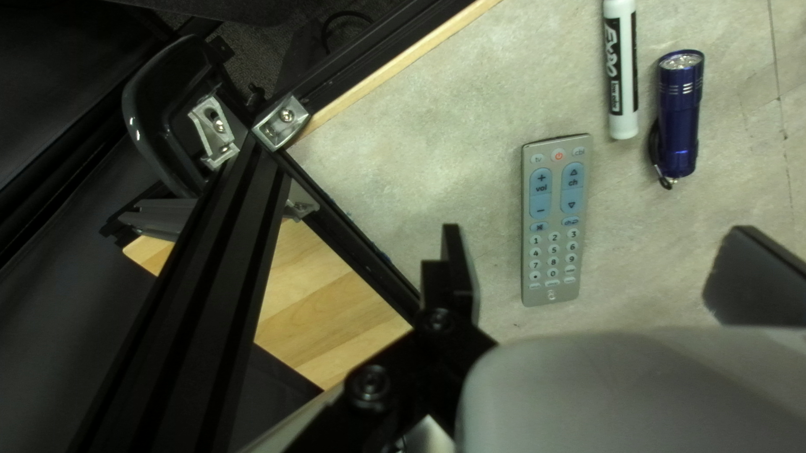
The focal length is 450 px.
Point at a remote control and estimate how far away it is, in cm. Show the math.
Position in the image: (556, 223)
Endpoints: (521, 220), (585, 220)
Span in pixels = 585 − 521 = 64 px
Real span ≈ 4.9 cm
Distance = focal length × real span ÷ span in pixels = 450 × 4.9 ÷ 64 = 34.5 cm
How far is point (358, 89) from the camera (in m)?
0.286
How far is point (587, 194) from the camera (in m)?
0.325
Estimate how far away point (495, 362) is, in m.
0.078
